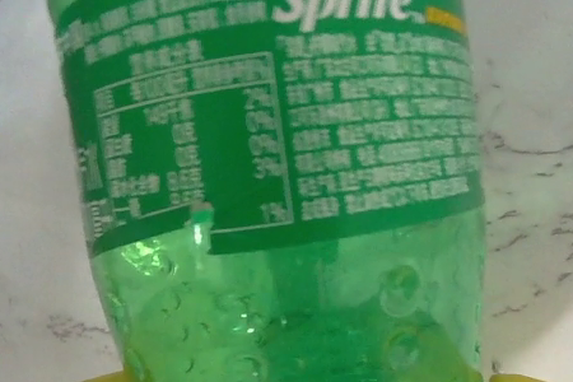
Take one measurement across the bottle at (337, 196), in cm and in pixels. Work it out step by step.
Real span: about 6.4 cm
Edge pixels: (85, 222), (479, 182)
Apparent span = sqrt((479 - 85)^2 + (222 - 182)^2) = 396 px
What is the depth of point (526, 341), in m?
0.11
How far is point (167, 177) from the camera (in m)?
0.07
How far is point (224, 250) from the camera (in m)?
0.07
